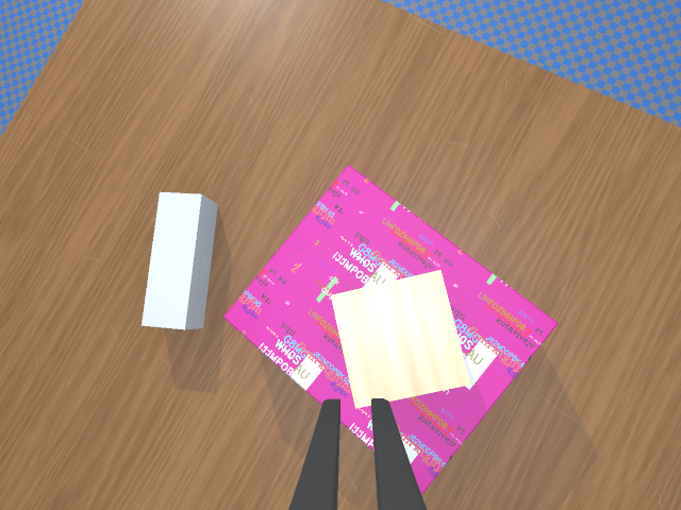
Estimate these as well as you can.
- Give me the depth of the block at (x=399, y=339). Measure in inches.
- Around 7.4 inches.
- Can you see whether the spot at (x=104, y=488) or the box at (x=371, y=253) is farther from the camera?
- The spot at (x=104, y=488) is deeper.
- How far off is the spot at (x=286, y=244) from whoever took this picture, in inches?
- 9.8 inches.
